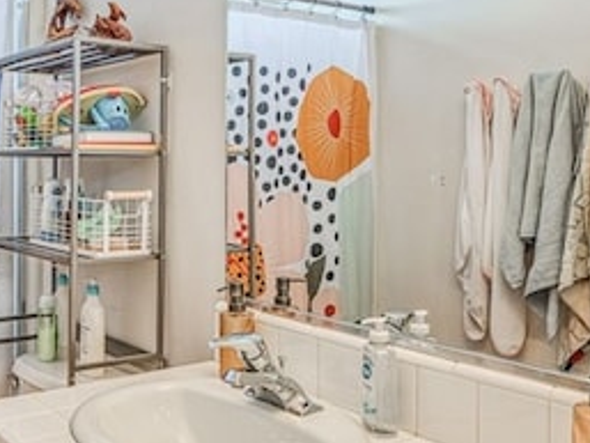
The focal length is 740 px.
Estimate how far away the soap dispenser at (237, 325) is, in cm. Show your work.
Edge pixels: (231, 282), (224, 376)
Actual size: about 19.3 cm
Size in pixels = sqrt((231 - 224)^2 + (376 - 282)^2) = 94 px
Depth = focal length * actual size / size in pixels = 740 * 19.3 / 94 = 151.9 cm
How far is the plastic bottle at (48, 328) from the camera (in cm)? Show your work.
Edge pixels: (47, 294), (47, 362)
Actual size: about 19.7 cm
Size in pixels = 362 - 294 = 68 px
Depth = focal length * actual size / size in pixels = 740 * 19.7 / 68 = 214.4 cm
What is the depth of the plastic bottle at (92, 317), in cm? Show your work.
Edge pixels: (92, 280), (92, 364)
Actual size: about 20.5 cm
Size in pixels = 364 - 280 = 84 px
Depth = focal length * actual size / size in pixels = 740 * 20.5 / 84 = 180.6 cm
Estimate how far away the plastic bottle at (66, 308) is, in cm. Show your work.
Edge pixels: (59, 271), (65, 355)
Actual size: about 25.1 cm
Size in pixels = sqrt((65 - 59)^2 + (355 - 271)^2) = 84 px
Depth = focal length * actual size / size in pixels = 740 * 25.1 / 84 = 221.1 cm
